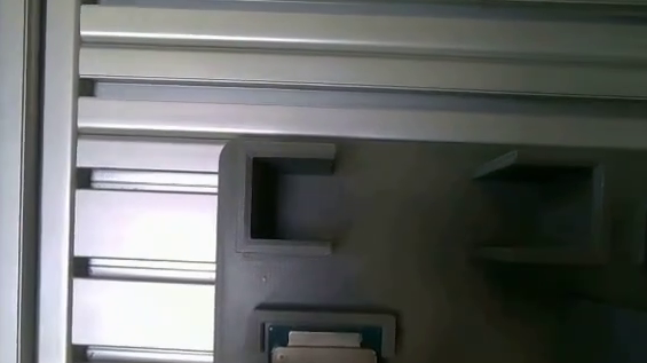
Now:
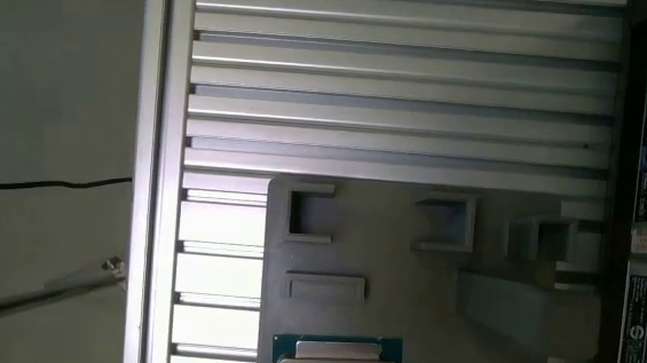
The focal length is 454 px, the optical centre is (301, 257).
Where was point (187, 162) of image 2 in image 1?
[83, 122]
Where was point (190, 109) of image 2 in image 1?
[85, 31]
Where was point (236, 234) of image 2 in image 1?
[170, 243]
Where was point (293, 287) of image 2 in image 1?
[266, 335]
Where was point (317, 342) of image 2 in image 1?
moved
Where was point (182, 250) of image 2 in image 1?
[82, 272]
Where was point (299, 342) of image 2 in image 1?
moved
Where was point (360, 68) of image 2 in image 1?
out of view
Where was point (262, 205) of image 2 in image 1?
[211, 192]
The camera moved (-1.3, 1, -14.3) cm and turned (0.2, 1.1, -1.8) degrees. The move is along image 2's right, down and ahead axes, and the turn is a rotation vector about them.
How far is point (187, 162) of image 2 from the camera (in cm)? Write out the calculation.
Match in image 1: (83, 122)
Lens distortion: small
Corrected for the turn = (83, 122) rotated by (-0.2, -1.1, 1.8) degrees = (77, 115)
Disparity in x = 77 − 187 = -110 px
Pixels from centre = 77 − 301 = -224 px
Depth = (focal length × move right − pixels from centre × move ahead) / disparity = (454 × (-1.3) − (-224) × (-14.3)) / (-110) = (-590.2 − 3203.2) / (-110) = -3793.4 / (-110) = 34.5 cm
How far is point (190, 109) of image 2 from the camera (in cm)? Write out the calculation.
Match in image 1: (85, 31)
Lens distortion: small
Corrected for the turn = (85, 31) rotated by (-0.2, -1.1, 1.8) degrees = (82, 24)
Disparity in x = 82 − 190 = -108 px
Pixels from centre = 82 − 301 = -219 px
Depth = (focal length × move right − pixels from centre × move ahead) / disparity = (454 × (-1.3) − (-219) × (-14.3)) / (-108) = (-590.2 − 3131.7) / (-108) = -3721.9 / (-108) = 34.5 cm
